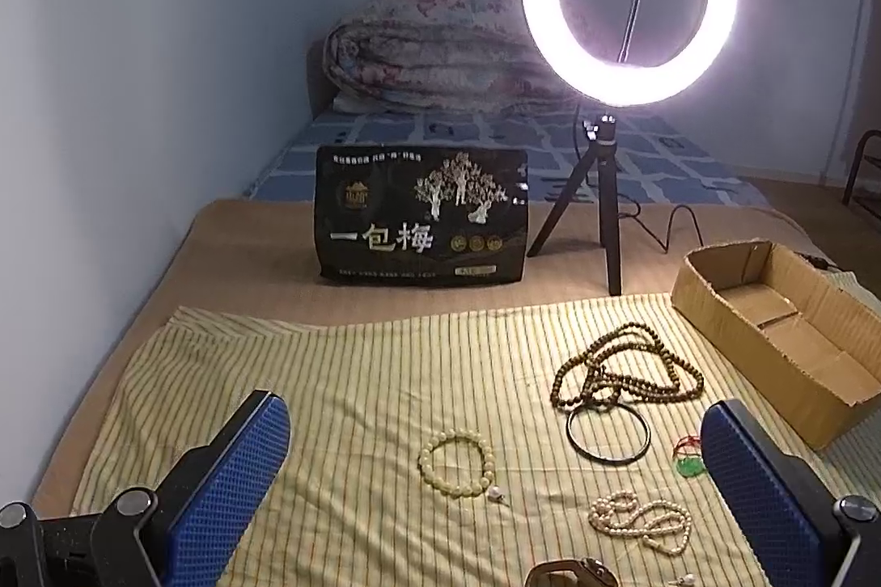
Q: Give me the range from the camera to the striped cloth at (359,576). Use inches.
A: 10.4 in
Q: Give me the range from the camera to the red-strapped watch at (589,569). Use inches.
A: 10.3 in
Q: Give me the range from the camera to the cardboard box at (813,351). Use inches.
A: 18.3 in
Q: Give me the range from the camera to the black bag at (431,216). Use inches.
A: 21.1 in
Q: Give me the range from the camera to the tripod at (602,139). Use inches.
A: 20.9 in
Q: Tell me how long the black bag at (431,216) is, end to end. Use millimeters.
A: 234 mm
